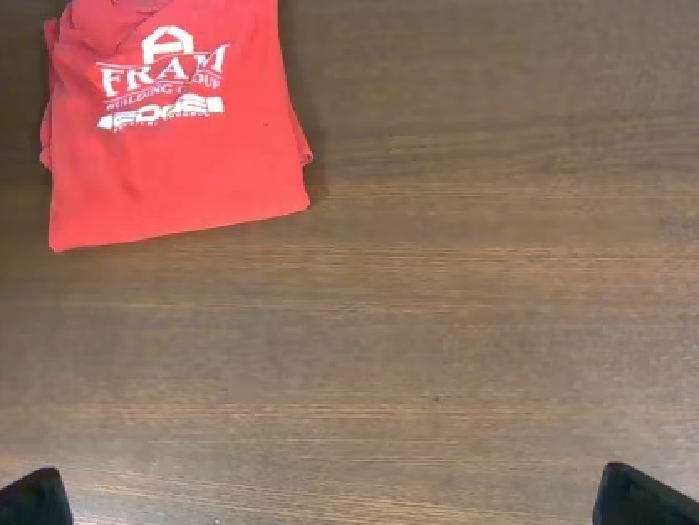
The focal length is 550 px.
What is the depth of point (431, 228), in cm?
38.1
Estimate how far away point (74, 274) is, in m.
0.40
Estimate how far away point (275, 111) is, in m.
0.40
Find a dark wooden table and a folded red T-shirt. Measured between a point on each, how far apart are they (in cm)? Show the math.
Dark wooden table: pixel (503, 302), depth ~ 36.2 cm
Folded red T-shirt: pixel (171, 124), depth ~ 38.1 cm
Offset in the image plane ~ 25.9 cm
Depth offset = 38.1 - 36.2 = 1.9 cm
Total distance = sqrt(offset in the image plane**2 + depth offset**2) = sqrt(25.9**2 + 1.9**2) = 26.0 cm
